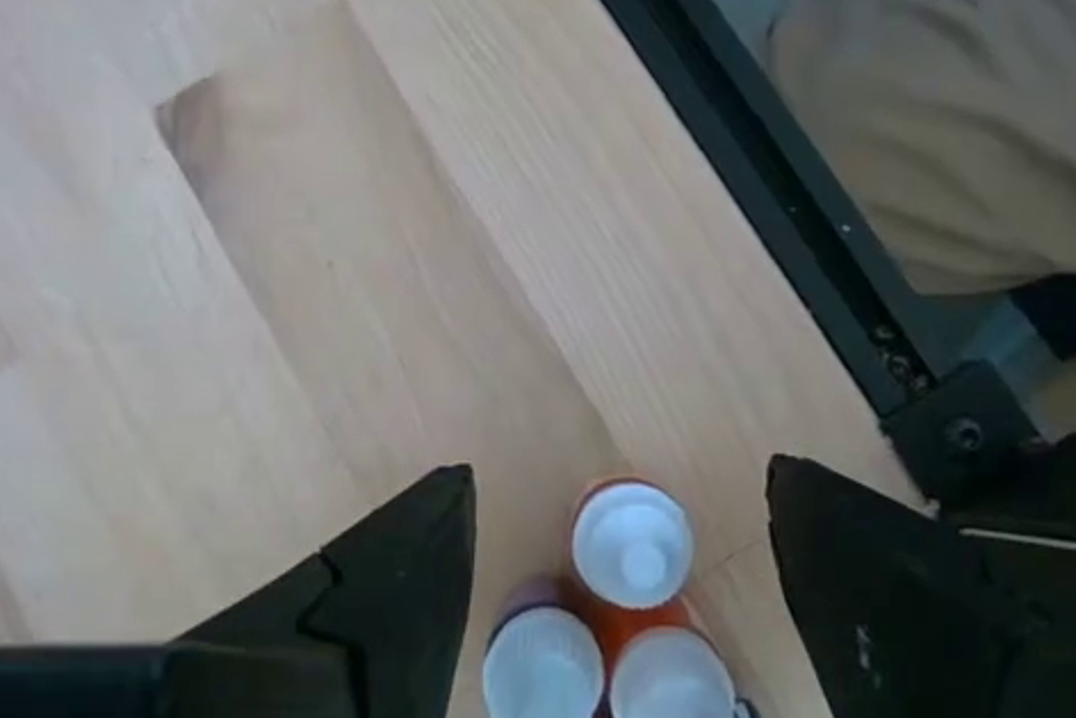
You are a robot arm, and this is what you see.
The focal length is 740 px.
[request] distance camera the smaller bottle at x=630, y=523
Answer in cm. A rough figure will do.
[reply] Depth: 10 centimeters.
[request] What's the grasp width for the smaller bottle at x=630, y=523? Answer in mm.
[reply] Best guess: 16 millimeters.
